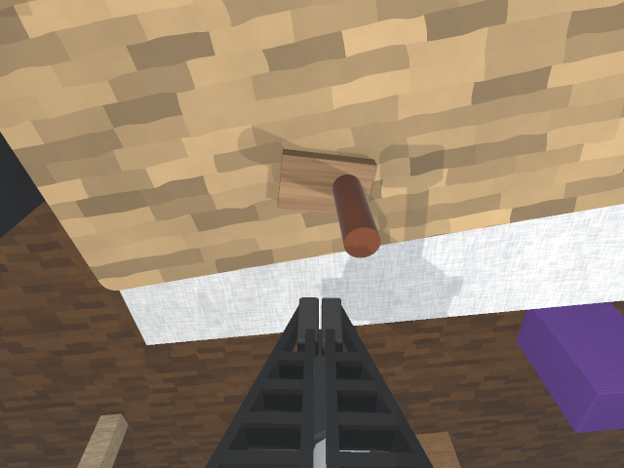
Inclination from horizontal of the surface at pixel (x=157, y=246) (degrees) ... 0
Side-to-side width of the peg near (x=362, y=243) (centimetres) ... 2.0
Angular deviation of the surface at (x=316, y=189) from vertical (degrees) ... 90
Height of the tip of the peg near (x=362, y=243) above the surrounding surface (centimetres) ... 6.9
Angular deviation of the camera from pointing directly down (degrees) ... 33
